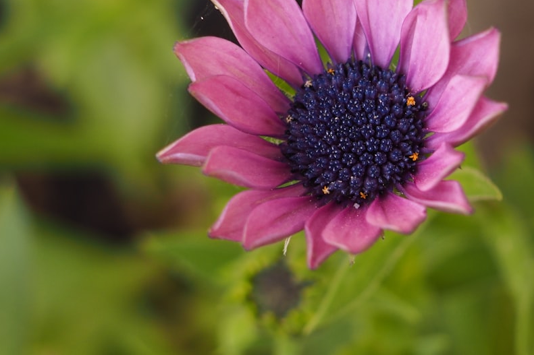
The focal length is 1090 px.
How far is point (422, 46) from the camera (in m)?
0.144
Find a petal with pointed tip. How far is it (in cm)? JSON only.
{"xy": [381, 1], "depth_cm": 14.7}
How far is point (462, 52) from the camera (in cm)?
13.9
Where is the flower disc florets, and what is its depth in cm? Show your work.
Location: (354, 133)
Edges: (307, 188), (403, 75)
Apparent size = sqrt((403 - 307)^2 + (188 - 75)^2) = 148 px
Real size: about 2.2 cm
Distance from the camera = focal length * real size / apparent size = 1090 * 2.2 / 148 = 16.2 cm
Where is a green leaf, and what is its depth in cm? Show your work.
Location: (354, 279)
Edges: (304, 328), (424, 224)
Apparent size = sqrt((424 - 304)^2 + (328 - 224)^2) = 159 px
Real size: about 2.3 cm
Distance from the camera = focal length * real size / apparent size = 1090 * 2.3 / 159 = 15.8 cm
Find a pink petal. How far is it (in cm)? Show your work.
Location: (210, 141)
Edges: (156, 154), (275, 145)
Apparent size = sqrt((275 - 156)^2 + (154 - 145)^2) = 119 px
Real size: about 1.5 cm
Distance from the camera = focal length * real size / apparent size = 1090 * 1.5 / 119 = 13.7 cm
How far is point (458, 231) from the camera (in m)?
0.211
